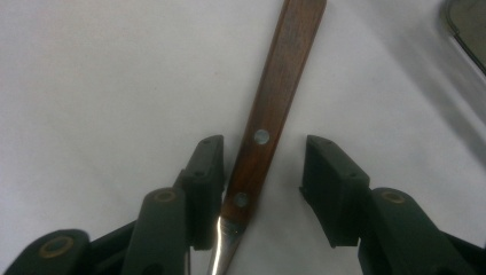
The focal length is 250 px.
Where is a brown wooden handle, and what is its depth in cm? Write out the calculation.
Pixel: (300, 14)
Endpoints: (254, 102), (286, 113)
Span in pixels = √((286 − 254)² + (113 − 102)²) = 34 px
Actual span ≈ 1.4 cm
Distance = focal length × actual span ÷ span in pixels = 250 × 1.4 ÷ 34 = 10.3 cm
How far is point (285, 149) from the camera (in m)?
0.111
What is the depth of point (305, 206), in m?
0.112
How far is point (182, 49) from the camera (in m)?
0.110
